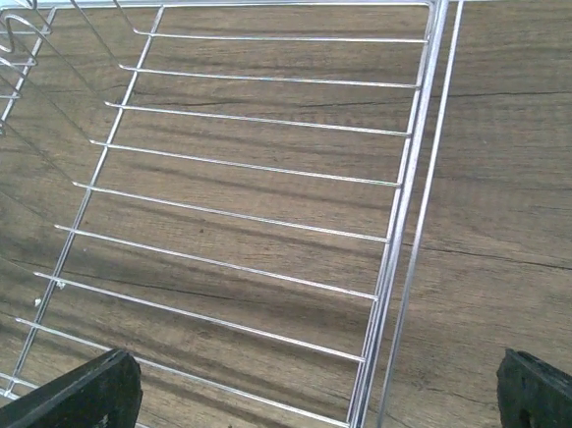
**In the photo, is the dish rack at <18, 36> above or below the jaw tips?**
Above.

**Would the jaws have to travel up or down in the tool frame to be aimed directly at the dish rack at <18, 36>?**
Up.

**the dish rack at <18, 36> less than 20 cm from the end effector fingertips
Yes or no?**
No.

